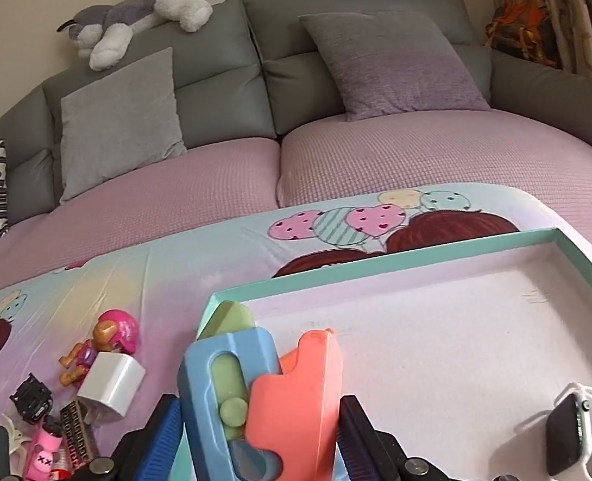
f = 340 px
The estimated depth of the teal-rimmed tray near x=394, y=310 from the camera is 22.4 centimeters.
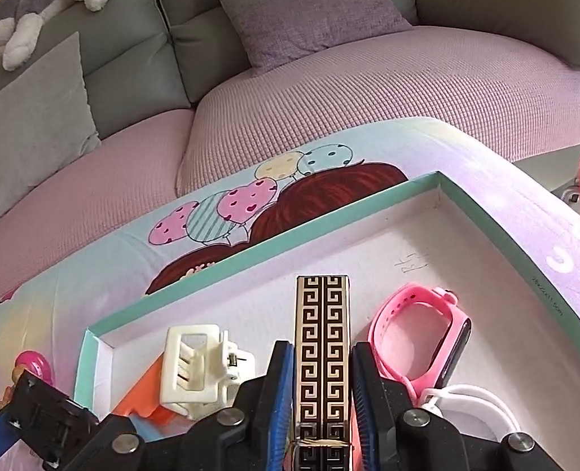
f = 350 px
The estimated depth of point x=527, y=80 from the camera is 44.6 centimeters.
